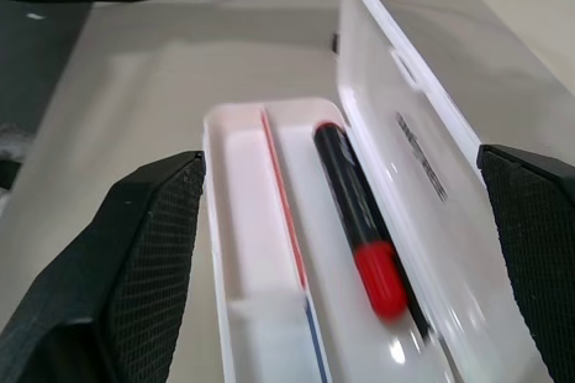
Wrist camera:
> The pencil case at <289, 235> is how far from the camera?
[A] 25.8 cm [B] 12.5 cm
[A] 25.8 cm
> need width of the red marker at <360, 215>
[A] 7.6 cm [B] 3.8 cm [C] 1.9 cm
[C] 1.9 cm
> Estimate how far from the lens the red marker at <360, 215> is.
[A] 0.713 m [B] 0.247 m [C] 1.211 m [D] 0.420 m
[B] 0.247 m
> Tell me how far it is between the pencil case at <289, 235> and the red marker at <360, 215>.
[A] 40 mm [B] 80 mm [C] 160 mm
[A] 40 mm
